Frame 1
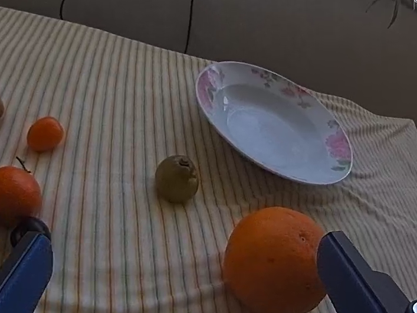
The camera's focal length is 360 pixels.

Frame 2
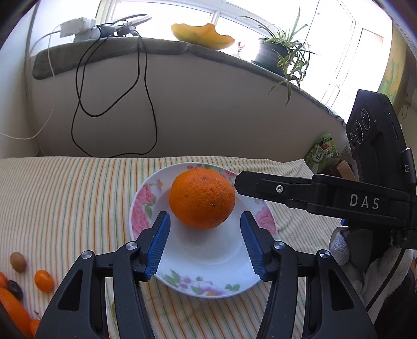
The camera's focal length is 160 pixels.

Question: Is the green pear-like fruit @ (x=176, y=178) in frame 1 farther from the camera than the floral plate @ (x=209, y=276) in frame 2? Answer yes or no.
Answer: yes

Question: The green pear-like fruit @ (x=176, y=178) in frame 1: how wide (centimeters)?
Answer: 3.3

